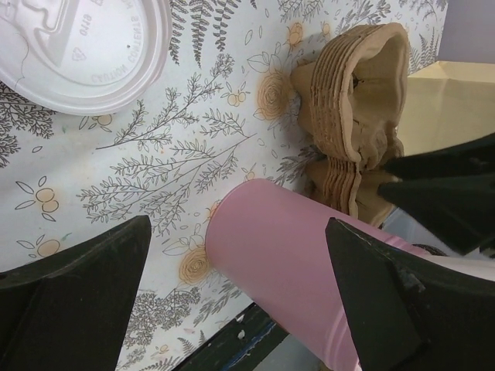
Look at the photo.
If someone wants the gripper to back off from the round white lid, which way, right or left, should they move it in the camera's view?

Right

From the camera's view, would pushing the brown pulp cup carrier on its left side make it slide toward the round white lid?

No

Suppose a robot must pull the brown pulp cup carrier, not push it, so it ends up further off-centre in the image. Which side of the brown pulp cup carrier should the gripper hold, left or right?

Right

